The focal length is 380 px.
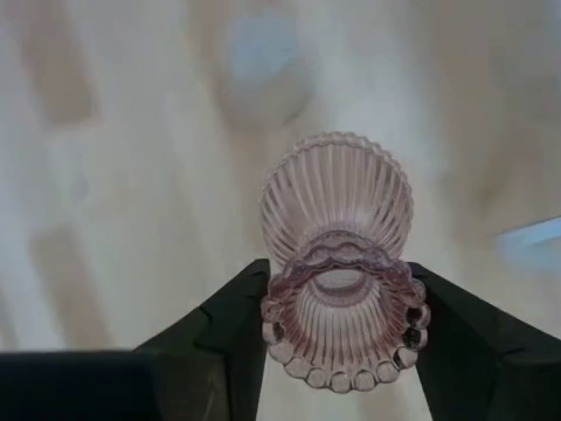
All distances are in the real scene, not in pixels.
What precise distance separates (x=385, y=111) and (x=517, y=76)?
0.361 ft

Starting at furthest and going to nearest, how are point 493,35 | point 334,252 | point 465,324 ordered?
point 493,35, point 334,252, point 465,324

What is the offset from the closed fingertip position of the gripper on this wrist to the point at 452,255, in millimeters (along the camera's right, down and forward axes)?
(123, 18, 190)

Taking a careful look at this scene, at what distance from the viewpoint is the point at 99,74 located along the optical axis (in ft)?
1.012

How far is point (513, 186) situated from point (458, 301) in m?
0.268

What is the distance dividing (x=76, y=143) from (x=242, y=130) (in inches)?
5.28

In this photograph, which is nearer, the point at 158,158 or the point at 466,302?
the point at 466,302

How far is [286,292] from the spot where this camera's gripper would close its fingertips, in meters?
0.022

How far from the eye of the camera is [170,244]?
0.311 meters

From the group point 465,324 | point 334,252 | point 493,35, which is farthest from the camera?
point 493,35

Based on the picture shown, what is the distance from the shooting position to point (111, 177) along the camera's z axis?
31.2cm

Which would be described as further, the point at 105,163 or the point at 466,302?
the point at 105,163

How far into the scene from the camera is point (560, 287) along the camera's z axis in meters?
0.295

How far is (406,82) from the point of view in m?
0.296

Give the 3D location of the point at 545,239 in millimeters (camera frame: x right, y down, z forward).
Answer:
(215, 23, 294)

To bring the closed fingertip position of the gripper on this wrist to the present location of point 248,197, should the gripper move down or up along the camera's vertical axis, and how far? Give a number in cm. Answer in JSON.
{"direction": "up", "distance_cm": 3.0}

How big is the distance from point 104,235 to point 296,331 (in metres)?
0.263

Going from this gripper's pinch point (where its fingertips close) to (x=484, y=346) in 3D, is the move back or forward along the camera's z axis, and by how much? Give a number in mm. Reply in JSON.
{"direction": "back", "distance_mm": 47}

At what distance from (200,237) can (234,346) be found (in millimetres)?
252

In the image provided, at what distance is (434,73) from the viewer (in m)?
0.295

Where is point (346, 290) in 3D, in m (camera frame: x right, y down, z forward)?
(0.018, 0.021, 0.101)

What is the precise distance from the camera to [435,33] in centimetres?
29.3

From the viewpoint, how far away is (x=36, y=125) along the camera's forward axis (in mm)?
313

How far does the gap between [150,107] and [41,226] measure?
0.131 meters

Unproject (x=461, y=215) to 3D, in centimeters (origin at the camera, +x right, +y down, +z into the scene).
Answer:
(14.6, 0.4, 29.7)

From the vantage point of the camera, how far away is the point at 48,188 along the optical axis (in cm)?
31.4
